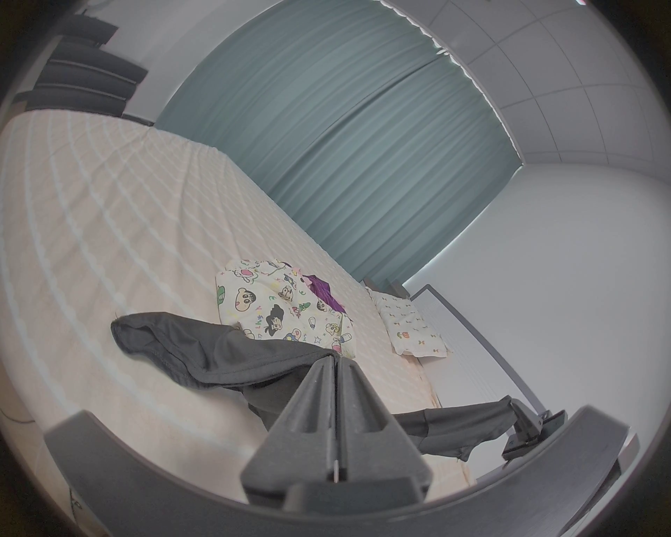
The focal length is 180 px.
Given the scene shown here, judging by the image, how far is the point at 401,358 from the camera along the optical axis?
927 mm

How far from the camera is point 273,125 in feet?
4.230

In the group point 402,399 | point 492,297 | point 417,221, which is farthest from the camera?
point 417,221

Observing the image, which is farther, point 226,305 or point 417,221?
point 417,221

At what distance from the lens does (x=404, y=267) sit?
1867mm

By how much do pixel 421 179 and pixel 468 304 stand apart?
47.11 inches

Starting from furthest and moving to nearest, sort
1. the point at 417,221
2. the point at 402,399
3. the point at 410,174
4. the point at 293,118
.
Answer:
the point at 417,221, the point at 410,174, the point at 293,118, the point at 402,399

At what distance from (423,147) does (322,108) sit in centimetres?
99.4

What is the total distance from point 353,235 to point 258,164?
3.589 ft

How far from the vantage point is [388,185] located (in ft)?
5.059

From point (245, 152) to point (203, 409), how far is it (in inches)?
71.88

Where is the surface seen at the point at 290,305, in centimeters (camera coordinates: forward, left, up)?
(42.2, 10.6, -8.9)

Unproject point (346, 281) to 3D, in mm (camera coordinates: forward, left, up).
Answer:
(1210, -76, -86)

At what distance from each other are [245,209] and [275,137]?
107.9 cm

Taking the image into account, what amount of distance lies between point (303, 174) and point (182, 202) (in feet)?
4.180

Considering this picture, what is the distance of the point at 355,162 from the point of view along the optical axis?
1.458 metres

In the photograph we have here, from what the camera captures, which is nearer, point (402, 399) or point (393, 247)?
point (402, 399)

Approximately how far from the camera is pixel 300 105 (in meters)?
1.237

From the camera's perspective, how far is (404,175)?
151.1 cm

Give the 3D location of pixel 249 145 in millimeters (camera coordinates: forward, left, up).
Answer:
(1336, 763, 1101)

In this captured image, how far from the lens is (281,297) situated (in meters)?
0.399

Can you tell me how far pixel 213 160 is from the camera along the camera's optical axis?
0.799 m
